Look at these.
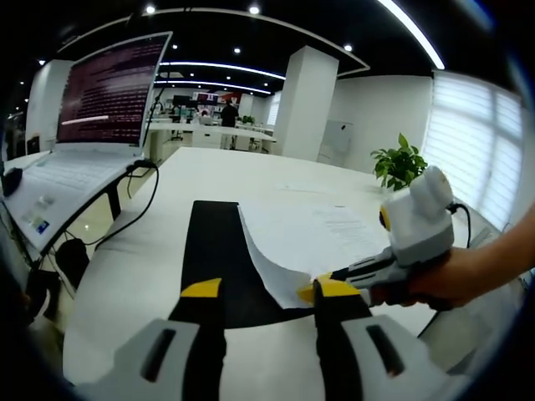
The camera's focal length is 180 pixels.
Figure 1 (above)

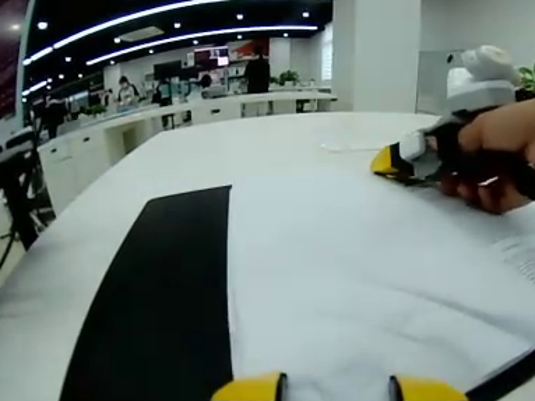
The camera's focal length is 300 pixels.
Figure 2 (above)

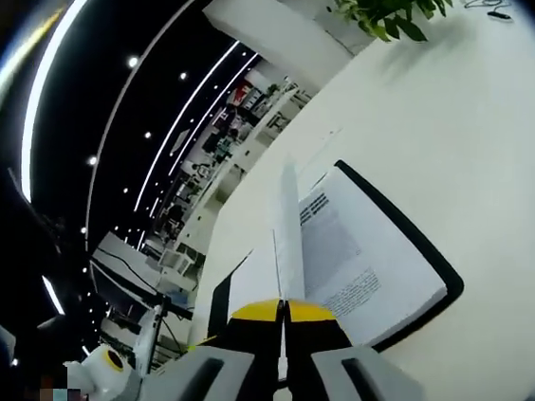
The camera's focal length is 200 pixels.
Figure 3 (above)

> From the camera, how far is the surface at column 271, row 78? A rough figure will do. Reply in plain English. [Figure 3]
5.8 metres.
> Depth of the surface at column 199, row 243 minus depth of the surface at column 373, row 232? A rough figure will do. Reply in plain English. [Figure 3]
It's 2.6 metres farther away.
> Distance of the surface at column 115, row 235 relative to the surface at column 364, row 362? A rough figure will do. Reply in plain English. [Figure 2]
My estimate is 0.3 metres.
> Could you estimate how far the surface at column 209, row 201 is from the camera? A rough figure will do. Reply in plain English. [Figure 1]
That's 0.4 metres.
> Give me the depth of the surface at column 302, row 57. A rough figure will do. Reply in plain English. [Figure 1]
I'd say 2.2 metres.
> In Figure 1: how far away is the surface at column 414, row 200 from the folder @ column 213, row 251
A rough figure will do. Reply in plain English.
That's roughly 0.3 metres.
